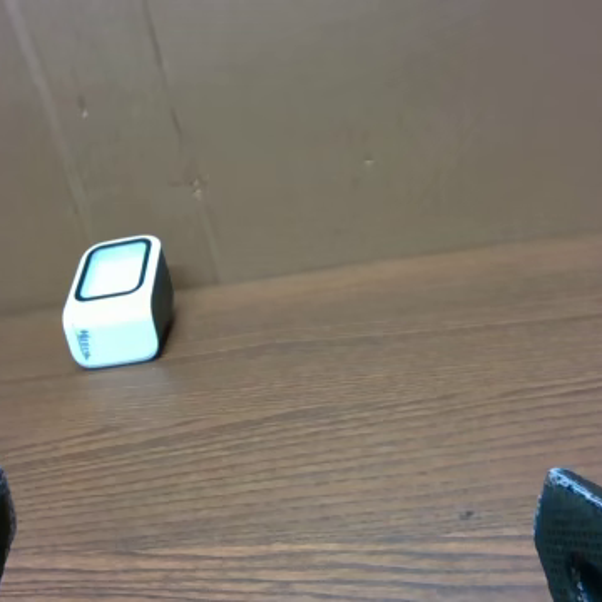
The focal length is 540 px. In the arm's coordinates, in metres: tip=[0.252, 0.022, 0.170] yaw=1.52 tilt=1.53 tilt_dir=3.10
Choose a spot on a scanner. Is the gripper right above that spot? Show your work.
Scanner: pixel (117, 301)
Spot straight below the gripper: below the image
Offset right in the image ~ -0.177 m
Offset up in the image ~ 0.383 m
Image right, in the arm's axes = (cos(yaw), sin(yaw)) = (cos(1.52), sin(1.52)) = (0.051, 0.999)
Image up, in the arm's axes = (-sin(yaw), cos(yaw)) = (-0.999, 0.051)
Move = offset right * image right + offset up * image up = -0.177 * (0.051, 0.999) + 0.383 * (-0.999, 0.051) = (-0.392, -0.157) m
Target = tip + move = (0.252, 0.022) + (-0.392, -0.157) = (-0.140, -0.135) m
Length of the move = sqrt((-0.392)**2 + (-0.157)**2) = 0.422 m
Lined up (within 0.02 m)? 0.422 >= 0.02, so no
